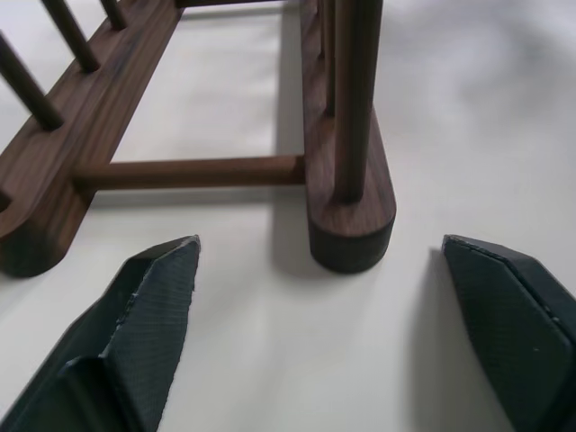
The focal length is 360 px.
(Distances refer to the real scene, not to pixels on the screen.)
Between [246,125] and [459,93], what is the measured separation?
89 millimetres

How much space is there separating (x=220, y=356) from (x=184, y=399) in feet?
0.040

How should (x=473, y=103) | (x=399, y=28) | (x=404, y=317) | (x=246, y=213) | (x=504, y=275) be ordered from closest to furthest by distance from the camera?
(x=504, y=275), (x=404, y=317), (x=246, y=213), (x=473, y=103), (x=399, y=28)

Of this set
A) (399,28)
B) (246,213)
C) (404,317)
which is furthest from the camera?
(399,28)

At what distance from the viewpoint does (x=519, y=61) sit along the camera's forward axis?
157mm

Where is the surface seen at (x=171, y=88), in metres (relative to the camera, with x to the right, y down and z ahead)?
(-0.055, -0.061, 0.167)

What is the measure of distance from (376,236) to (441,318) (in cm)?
2.7

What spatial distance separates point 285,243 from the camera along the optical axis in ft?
0.353

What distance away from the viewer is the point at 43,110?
11.9cm

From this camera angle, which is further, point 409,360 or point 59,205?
point 59,205

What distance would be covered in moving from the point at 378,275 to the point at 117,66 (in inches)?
5.44

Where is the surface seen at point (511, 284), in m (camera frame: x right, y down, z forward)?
(0.044, 0.013, 0.069)

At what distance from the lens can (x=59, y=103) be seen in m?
0.135

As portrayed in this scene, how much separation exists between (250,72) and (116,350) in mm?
144

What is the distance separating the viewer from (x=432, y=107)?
14.1cm

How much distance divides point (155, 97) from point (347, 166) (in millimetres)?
117

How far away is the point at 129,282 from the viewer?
69mm

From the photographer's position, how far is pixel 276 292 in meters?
0.098

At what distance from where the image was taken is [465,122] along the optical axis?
134mm

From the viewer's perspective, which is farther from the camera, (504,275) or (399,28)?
(399,28)

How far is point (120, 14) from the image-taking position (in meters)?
0.170

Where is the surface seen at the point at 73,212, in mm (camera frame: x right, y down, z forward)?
(-70, -1, 115)
